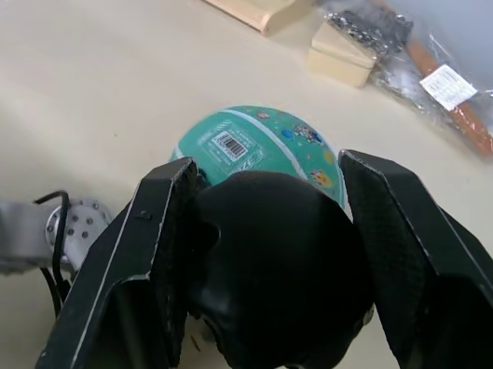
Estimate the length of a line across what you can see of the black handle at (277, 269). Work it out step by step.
True span ~ 3.8 cm
Edges: (191, 269), (368, 269)
Span in pixels = 368 - 191 = 177 px
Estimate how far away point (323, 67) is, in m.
0.600
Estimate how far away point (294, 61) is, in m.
0.625
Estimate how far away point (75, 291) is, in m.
0.057
